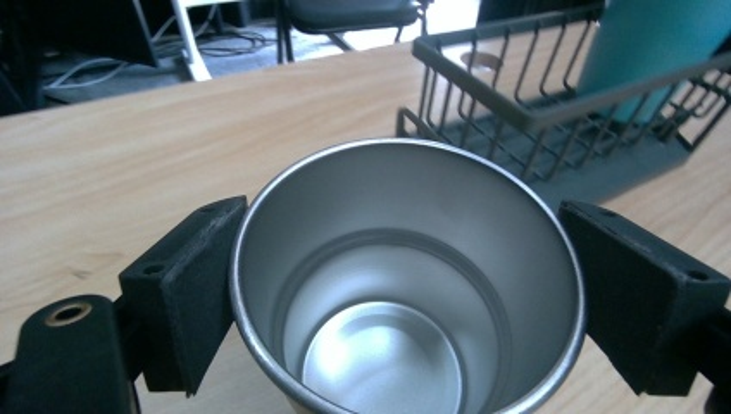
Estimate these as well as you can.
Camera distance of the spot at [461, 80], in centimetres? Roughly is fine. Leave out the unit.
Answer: 18
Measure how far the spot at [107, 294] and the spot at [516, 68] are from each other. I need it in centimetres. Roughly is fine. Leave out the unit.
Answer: 43
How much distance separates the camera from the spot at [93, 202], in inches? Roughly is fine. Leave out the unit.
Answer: 10
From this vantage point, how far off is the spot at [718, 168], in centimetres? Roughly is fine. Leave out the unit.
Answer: 31
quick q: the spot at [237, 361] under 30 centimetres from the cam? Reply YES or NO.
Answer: YES
